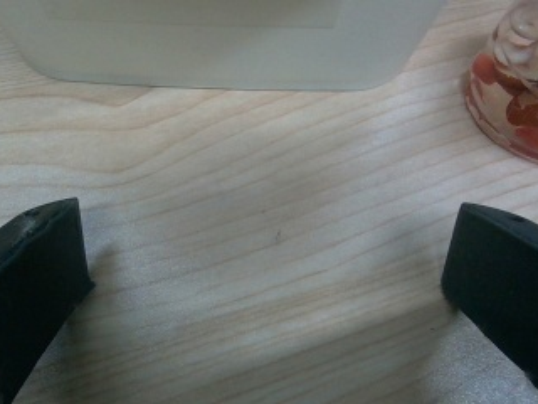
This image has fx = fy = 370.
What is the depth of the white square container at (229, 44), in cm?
11.1
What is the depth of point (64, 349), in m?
0.089
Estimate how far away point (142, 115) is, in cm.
11.8
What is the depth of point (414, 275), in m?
0.096
